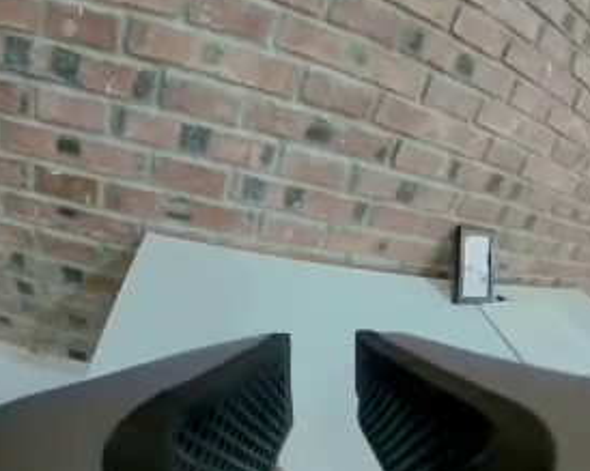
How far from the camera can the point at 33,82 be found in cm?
35.3

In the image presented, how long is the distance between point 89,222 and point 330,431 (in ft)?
1.486

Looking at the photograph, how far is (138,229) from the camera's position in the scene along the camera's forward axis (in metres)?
0.501

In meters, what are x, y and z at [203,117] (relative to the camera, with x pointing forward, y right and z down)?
(0.424, -0.129, -0.161)

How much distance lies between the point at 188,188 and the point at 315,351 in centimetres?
29.6

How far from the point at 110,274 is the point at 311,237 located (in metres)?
0.355

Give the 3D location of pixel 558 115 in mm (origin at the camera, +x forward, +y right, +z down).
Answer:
(511, 540, -233)

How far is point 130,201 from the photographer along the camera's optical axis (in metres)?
0.473

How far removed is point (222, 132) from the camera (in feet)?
1.445

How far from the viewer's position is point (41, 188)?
17.17 inches

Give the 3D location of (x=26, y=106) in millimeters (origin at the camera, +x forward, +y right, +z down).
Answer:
(368, -383, -166)

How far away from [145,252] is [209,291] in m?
0.115

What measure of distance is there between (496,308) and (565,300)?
0.372 meters

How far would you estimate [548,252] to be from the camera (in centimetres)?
73.4

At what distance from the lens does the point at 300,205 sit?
52.6 cm

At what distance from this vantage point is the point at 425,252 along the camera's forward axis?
0.633 m

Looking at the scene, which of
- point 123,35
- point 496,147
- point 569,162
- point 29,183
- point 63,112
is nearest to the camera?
point 123,35

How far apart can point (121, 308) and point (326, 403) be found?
0.262 meters

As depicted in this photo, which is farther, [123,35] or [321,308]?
[321,308]

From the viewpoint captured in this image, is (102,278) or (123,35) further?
(102,278)

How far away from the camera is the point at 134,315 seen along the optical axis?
1.225ft

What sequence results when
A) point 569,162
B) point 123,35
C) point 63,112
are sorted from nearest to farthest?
point 123,35 < point 63,112 < point 569,162
